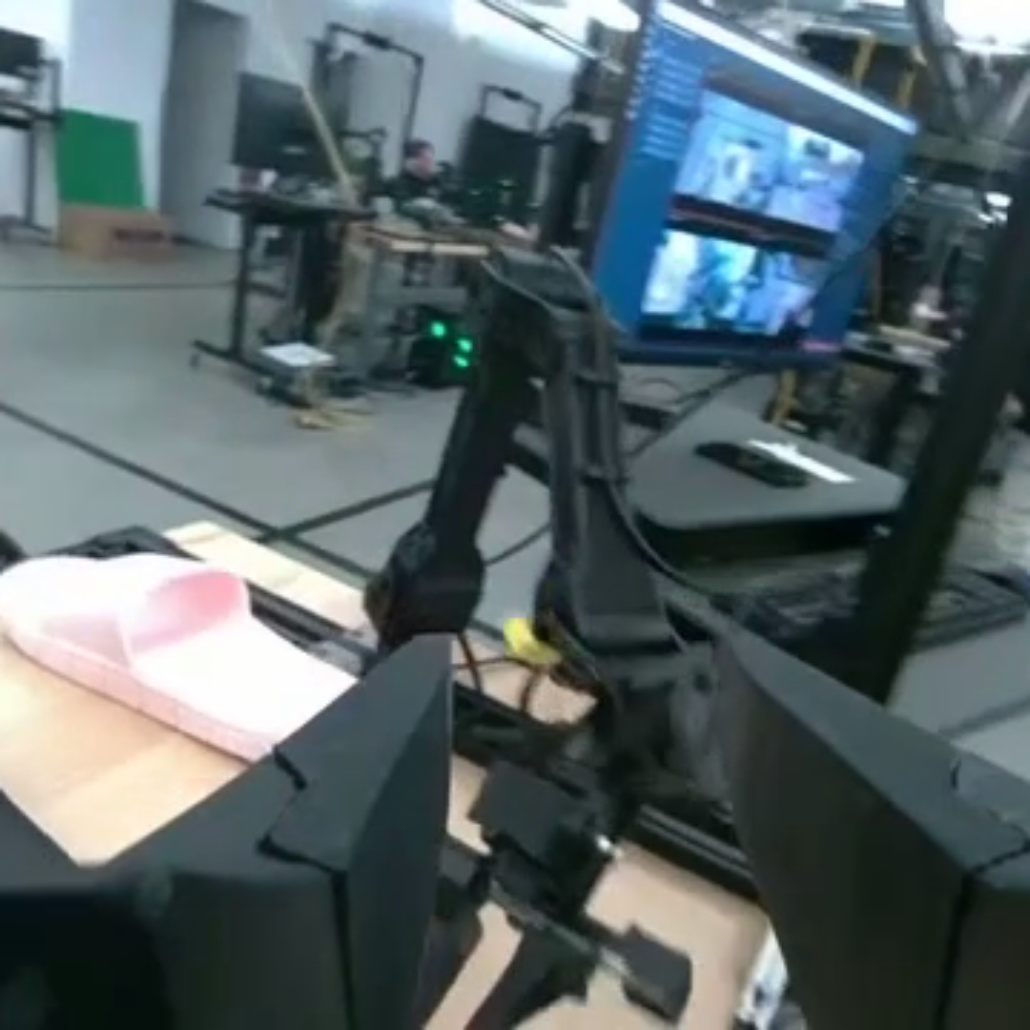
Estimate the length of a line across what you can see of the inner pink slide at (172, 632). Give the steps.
Physical size ≈ 8.8 cm
Endpoints: (138, 708), (204, 565)
Size in the image = sqrt((204 - 138)^2 + (708 - 565)^2) = 157 px
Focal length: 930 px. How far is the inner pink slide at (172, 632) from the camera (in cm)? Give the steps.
Distance = focal length * physical size / size in the image = 930 * 8.8 / 157 = 52.1 cm
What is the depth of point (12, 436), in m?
3.442
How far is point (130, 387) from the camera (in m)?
4.182
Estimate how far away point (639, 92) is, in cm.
99.6
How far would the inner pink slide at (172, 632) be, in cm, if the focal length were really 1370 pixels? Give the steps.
Distance = focal length * physical size / size in the image = 1370 * 8.8 / 157 = 76.8 cm
